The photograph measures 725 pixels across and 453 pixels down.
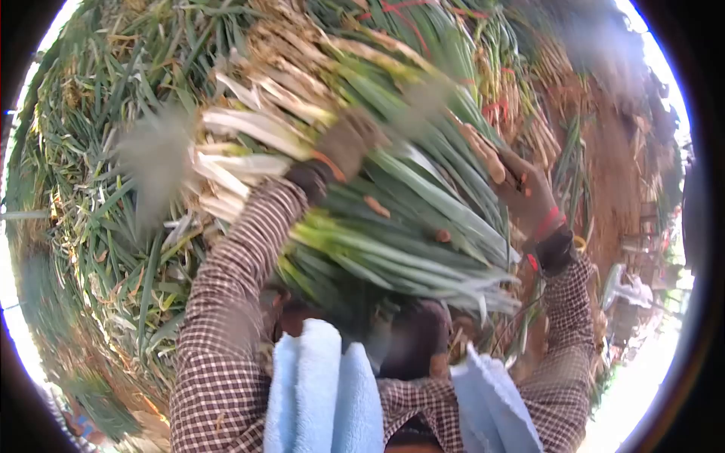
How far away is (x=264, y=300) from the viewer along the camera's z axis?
0.659 m

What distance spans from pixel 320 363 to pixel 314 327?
6.0 centimetres

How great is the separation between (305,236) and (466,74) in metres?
0.523

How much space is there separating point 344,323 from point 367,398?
33.7 centimetres

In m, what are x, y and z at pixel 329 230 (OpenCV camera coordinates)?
(-0.032, 0.022, 0.409)

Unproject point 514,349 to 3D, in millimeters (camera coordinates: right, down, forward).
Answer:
(747, 589, 708)

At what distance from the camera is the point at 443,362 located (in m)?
0.289

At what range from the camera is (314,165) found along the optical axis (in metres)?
0.340

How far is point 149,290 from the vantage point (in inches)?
18.26

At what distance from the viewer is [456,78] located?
0.424 metres

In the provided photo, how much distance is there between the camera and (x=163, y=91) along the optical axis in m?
0.472

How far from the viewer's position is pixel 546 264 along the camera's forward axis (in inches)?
10.22

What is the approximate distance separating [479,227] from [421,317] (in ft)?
0.753

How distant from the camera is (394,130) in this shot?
0.461m

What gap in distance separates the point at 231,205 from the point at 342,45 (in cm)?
42.3

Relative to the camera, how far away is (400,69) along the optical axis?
0.438m

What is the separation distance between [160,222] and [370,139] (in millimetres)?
646

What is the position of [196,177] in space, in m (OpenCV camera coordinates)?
(-0.325, -0.086, 0.417)
